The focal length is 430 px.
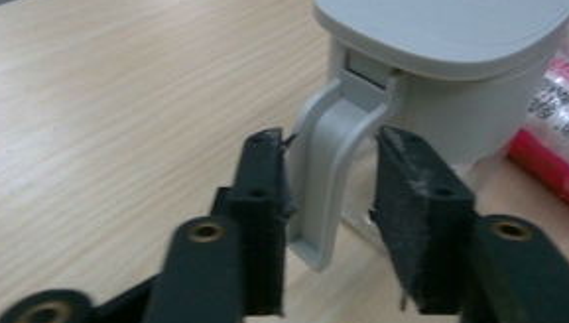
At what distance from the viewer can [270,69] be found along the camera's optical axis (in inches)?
12.04

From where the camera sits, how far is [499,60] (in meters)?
0.114

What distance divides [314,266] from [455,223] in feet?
0.322

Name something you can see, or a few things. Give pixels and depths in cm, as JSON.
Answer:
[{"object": "container handle", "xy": [333, 162], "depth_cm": 13.4}]

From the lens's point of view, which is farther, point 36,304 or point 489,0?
point 489,0

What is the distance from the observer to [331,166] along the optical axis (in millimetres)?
135

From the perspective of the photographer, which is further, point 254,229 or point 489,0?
point 489,0

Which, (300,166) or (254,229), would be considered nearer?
(254,229)

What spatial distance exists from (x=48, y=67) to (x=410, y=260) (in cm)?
31.6

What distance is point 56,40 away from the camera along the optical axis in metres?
0.341

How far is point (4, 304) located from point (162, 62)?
186mm

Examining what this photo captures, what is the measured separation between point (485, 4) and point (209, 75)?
0.677 feet

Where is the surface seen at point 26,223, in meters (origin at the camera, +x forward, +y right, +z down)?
(0.218, -0.128, 0.031)

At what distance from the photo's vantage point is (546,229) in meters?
0.208

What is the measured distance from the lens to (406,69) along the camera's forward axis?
0.120m

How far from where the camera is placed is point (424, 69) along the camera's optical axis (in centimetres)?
11.7

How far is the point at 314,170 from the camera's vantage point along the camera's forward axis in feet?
0.467

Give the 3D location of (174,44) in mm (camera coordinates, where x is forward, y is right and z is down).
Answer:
(333, -86, -92)
